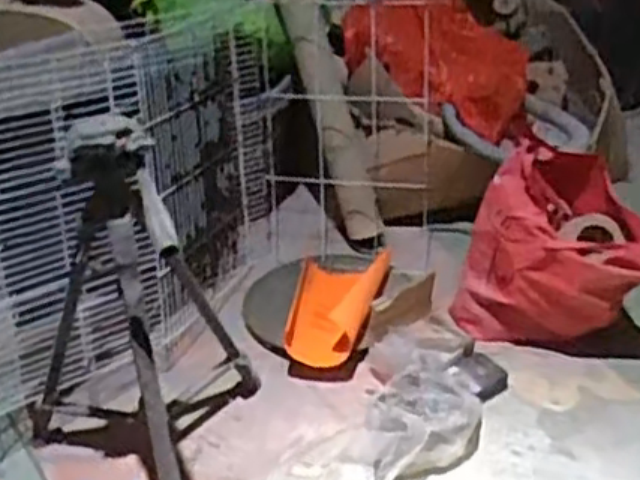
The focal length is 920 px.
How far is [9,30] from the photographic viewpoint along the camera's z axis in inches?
51.70

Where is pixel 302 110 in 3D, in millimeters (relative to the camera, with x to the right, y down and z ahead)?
(-30, -217, 1528)

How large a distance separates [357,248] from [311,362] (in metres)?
0.323

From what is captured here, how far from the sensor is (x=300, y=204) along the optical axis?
64.66 inches

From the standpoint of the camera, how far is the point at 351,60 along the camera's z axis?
1597 millimetres

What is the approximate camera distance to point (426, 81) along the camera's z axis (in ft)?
5.331

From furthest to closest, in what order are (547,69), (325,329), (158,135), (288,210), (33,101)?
(547,69) → (288,210) → (325,329) → (158,135) → (33,101)

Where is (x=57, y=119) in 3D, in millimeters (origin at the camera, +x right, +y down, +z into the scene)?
(-330, -152, 1158)

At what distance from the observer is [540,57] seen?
1867mm

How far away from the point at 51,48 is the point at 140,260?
1.056 ft

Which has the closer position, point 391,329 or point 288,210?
point 391,329

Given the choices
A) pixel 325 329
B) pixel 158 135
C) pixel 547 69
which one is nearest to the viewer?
pixel 158 135

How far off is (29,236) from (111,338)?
0.627 ft

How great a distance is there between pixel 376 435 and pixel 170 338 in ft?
1.233

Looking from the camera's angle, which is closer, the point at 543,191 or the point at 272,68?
the point at 543,191

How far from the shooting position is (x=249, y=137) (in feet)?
5.035

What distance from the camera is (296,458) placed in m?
1.274

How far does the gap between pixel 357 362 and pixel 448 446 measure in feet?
0.767

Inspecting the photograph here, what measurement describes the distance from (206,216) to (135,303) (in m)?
0.337

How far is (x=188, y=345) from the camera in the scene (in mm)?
1501

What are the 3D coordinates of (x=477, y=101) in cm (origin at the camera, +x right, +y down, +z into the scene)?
(26.6, -23.4, 153.9)

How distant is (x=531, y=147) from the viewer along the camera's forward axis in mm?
1349

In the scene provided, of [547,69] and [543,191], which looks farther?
[547,69]
